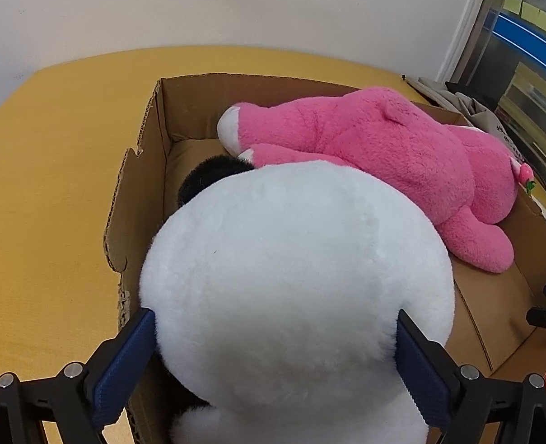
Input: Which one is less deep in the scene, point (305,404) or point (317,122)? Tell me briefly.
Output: Point (305,404), I think.
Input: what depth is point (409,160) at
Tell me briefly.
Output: 185 mm or so.
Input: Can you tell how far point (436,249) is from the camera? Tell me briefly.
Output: Around 106 mm.
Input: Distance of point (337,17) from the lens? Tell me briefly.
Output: 588 mm.
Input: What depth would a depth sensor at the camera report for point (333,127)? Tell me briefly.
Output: It's roughly 215 mm from the lens.
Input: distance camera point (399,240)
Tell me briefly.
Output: The depth is 100 mm.
